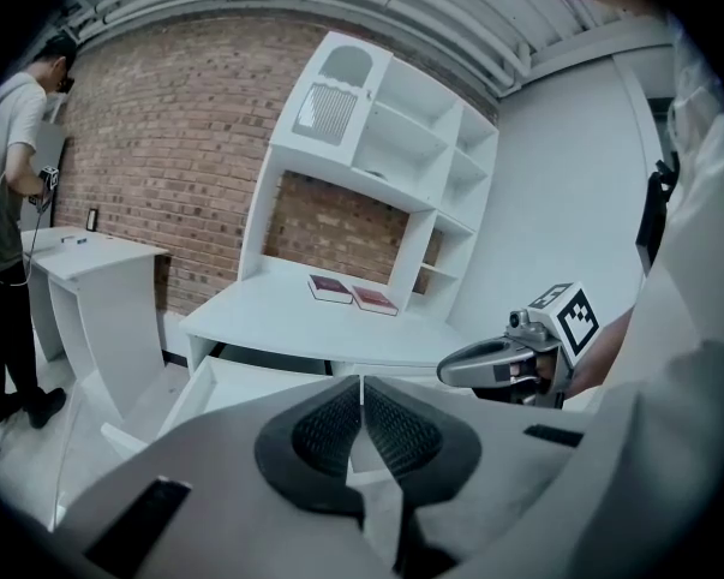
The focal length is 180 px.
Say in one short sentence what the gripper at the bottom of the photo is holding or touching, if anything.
The gripper doesn't appear to be holding anything.
Tell me which of the point at (279,172) and the point at (345,329) is more distant from the lens. Return JSON.
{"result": "point at (279,172)"}
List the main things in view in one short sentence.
There is a white desk with shelves, two books, a brick wall, a second white desk, a person standing at the left, and another hand-held gripper with a black-and-white marker cube.
Length of the straight line joining the point at (345,329) and the spot at (237,383)? [cm] A rough figure will do. Return JSON.
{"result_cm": 34}
From the camera's point of view, is the spot at (237,383) more than 20 cm away? Return JSON.
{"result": true}
Which of these is closer to the viewer: the point at (219,196) or the point at (219,366)? Return JSON.
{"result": "point at (219,366)"}
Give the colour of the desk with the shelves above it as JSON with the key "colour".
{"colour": "white"}
